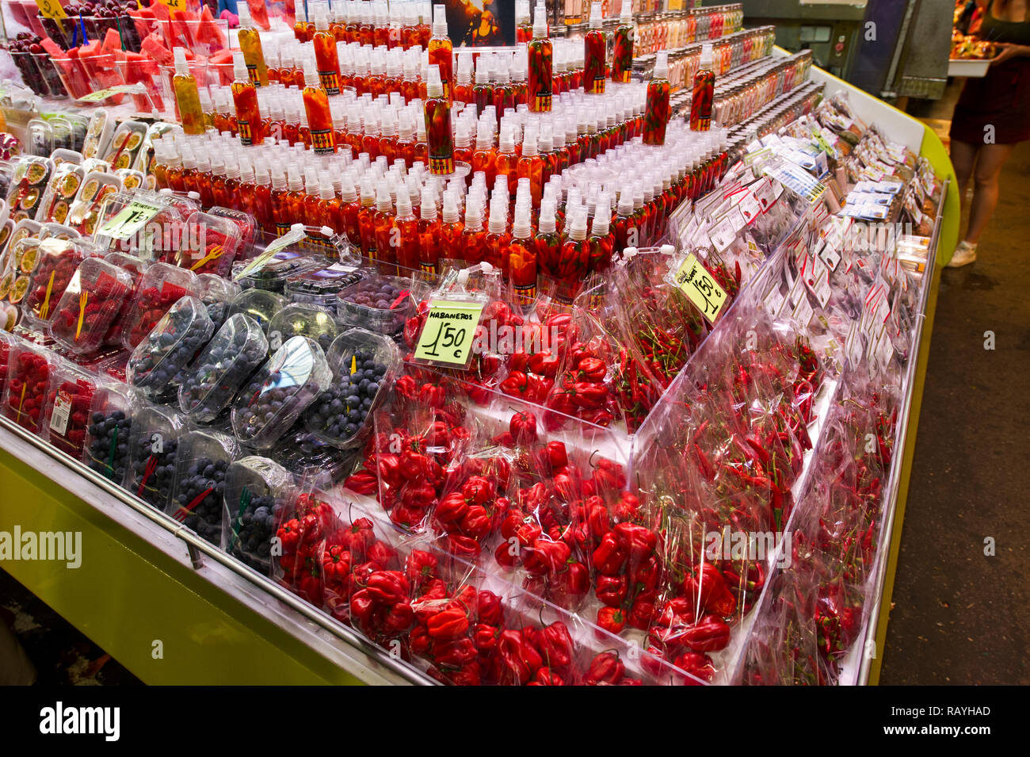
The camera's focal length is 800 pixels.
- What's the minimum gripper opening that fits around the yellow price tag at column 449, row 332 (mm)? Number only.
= 92
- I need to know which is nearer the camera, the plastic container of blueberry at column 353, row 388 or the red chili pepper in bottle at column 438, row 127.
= plastic container of blueberry
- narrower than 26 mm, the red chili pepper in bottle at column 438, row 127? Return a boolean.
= False
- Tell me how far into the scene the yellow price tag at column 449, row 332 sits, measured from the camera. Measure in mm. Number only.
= 1009
